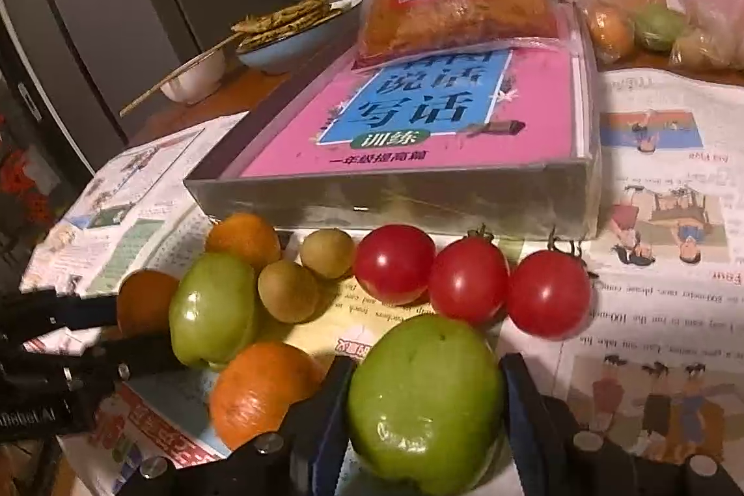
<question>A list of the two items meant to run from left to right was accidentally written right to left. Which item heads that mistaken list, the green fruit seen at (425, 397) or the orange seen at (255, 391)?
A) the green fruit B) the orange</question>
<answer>A</answer>
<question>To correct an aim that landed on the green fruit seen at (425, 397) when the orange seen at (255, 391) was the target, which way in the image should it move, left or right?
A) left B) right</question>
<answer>A</answer>
